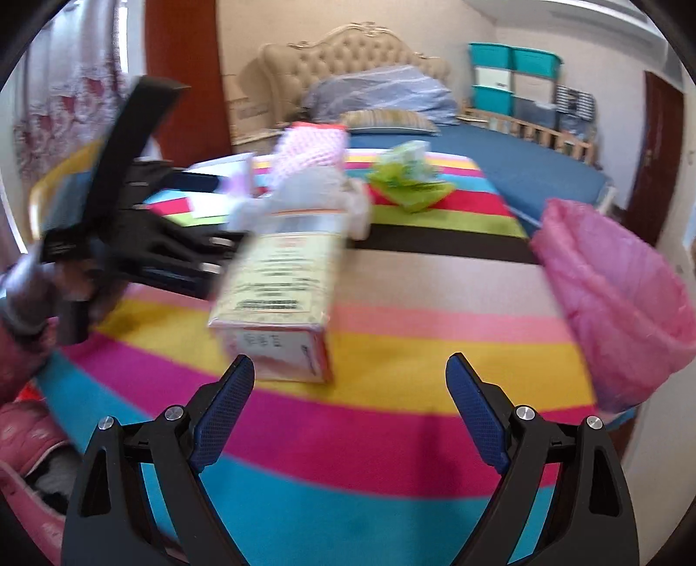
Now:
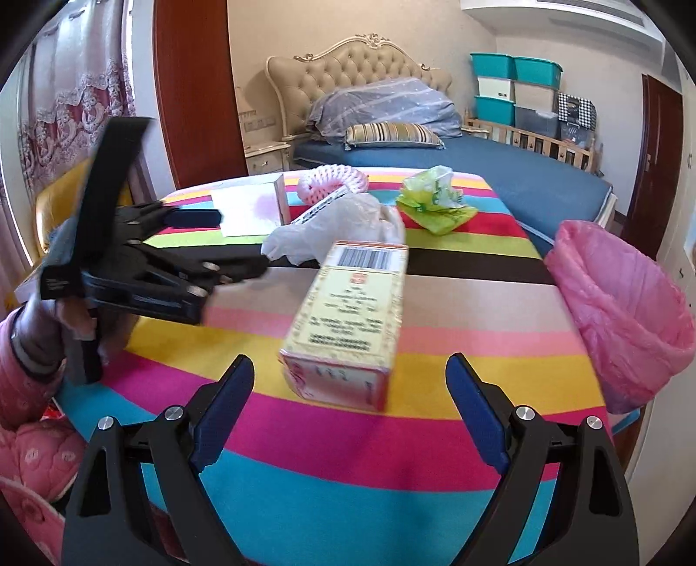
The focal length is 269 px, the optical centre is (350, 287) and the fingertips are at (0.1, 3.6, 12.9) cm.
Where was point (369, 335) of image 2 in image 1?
[300, 293]
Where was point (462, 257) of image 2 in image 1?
[435, 233]
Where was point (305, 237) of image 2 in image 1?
[265, 210]
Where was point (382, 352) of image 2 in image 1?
[312, 308]
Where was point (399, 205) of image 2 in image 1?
[372, 181]
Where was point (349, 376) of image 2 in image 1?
[282, 341]
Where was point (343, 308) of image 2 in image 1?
[277, 271]
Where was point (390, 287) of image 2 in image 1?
[328, 250]
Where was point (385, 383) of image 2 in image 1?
[322, 346]
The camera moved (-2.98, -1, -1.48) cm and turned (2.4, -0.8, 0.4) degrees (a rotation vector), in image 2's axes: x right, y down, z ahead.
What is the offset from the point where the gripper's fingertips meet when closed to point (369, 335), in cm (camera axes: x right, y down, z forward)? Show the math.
Match in image 1: (300, 293)
Lens distortion: small
Without the rotation = (300, 293) rotated by (-2.4, 0.8, -0.4) degrees = (304, 305)
Disparity in x = 304 - 369 = -65 px
Pixels from centre = 304 - 350 = -46 px
Depth = (focal length * move right - pixels from centre * move ahead) / disparity = (269 * (-2.98) - (-46) * (-1.48)) / (-65) = (-801.62 - 68.08) / (-65) = -869.7 / (-65) = 13.4 cm
Right of the camera = (x - centre x) * depth / focal length = (369 - 350) * 13.4 / 269 = 0.9 cm
Down from the camera = (y - centre y) * depth / focal length = (335 - 287) * 13.4 / 269 = 2.4 cm
From the fingertips = (right, down, depth) - fingertips = (0.9, 2.4, 13.4) - (0.1, 3.6, 12.9) = (0.8, -1.2, 0.5) cm
Between the fingers? maybe
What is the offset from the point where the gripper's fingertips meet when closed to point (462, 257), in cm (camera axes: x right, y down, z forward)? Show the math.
Match in image 1: (435, 233)
Lens distortion: too large to triangulate
Depth: about 25.1 cm
Right of the camera: about 11.2 cm
Down from the camera: about -3.1 cm
From the fingertips = (right, down, depth) - fingertips = (11.2, -3.1, 25.1) - (0.1, 3.6, 12.9) = (11.1, -6.7, 12.2) cm
Between the fingers? no
